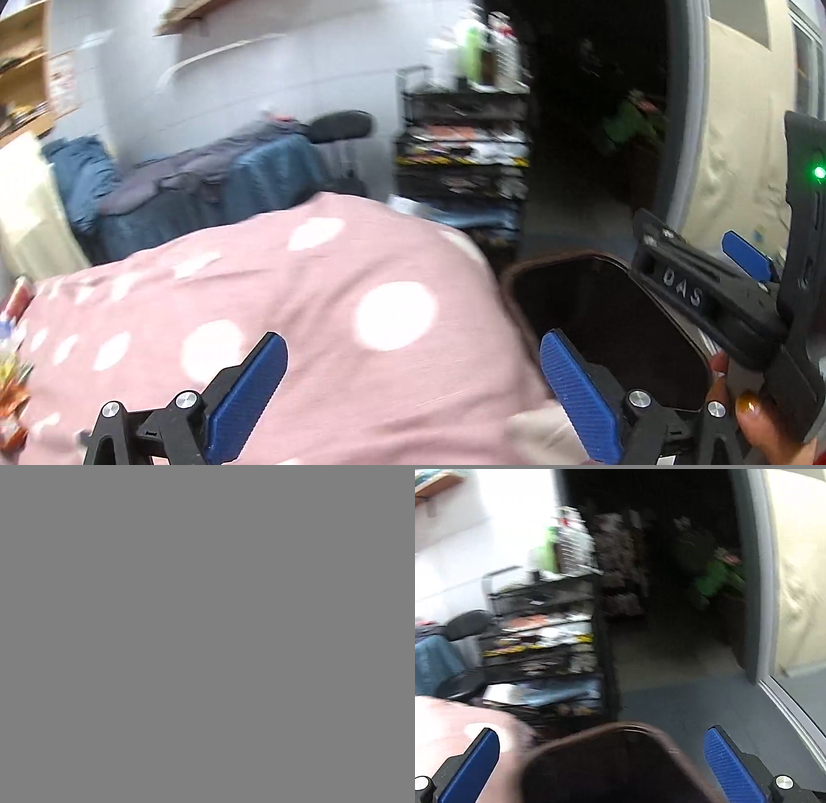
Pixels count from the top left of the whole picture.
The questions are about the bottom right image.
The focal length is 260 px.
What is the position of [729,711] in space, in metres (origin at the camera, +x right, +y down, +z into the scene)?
(0.603, 0.401, 1.276)

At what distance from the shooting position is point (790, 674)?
1.353m

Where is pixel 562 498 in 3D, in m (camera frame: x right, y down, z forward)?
(-0.263, -0.669, 1.086)

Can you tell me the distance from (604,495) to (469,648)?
2.519 metres

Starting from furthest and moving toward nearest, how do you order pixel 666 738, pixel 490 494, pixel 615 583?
pixel 615 583 → pixel 490 494 → pixel 666 738

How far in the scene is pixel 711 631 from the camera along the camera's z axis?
248.1cm

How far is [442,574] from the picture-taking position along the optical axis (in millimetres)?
1166

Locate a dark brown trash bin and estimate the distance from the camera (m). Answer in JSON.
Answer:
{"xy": [630, 789], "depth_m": 0.368}

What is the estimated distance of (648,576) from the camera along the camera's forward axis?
3285 millimetres

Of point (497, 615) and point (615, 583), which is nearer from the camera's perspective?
point (497, 615)

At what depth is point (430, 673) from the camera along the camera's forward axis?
3.128 ft

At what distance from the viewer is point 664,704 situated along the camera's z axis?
1.448 meters

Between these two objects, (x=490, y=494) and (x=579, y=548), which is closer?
(x=579, y=548)

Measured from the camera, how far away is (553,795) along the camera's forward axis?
0.312 metres

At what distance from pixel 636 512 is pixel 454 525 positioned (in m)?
2.352

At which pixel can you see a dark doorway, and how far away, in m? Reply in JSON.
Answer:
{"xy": [639, 536], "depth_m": 3.089}

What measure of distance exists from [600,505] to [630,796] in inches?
124.86

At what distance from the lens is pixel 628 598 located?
3230mm

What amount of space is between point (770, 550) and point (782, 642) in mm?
534
